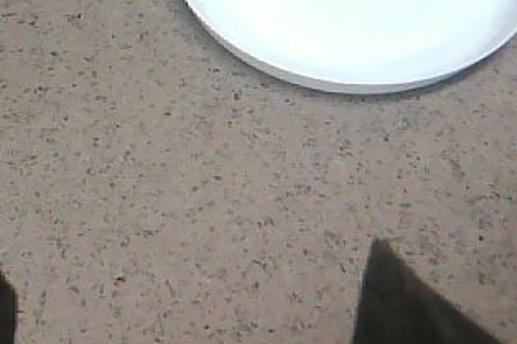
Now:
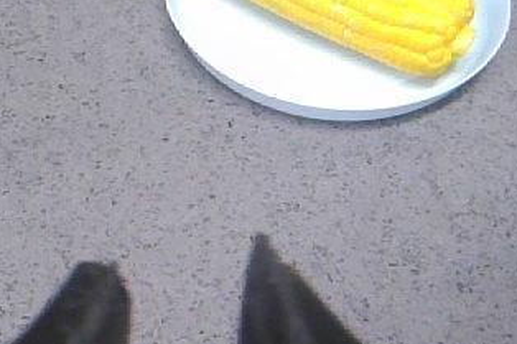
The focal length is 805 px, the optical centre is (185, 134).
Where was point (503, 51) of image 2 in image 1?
out of view
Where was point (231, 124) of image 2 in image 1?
[238, 96]
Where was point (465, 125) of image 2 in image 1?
[489, 97]
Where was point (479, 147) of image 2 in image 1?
[505, 121]
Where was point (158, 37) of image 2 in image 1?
out of view
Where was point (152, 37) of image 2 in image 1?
out of view
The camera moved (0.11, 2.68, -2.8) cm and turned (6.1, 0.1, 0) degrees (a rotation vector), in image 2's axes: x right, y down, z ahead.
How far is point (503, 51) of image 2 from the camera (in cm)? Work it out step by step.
Same point in image 1: out of view, so can't triangulate
Estimated depth ≈ 42.7 cm
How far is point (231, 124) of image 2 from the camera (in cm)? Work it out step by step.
Same point in image 1: (238, 96)
Lens distortion: small
Corrected for the turn = (238, 96) rotated by (-6.1, -0.1, 0) degrees = (237, 182)
Shift in y = 182 - 124 = 58 px
Pixels from centre = 182 - 134 = 48 px
Depth = (focal length × move down - pixels from centre × move ahead) / shift = (805 × 2.68 - 48 × (-2.8)) / 58 = (2157.4 - (-134.4)) / 58 = 2291.8 / 58 = 39.5 cm
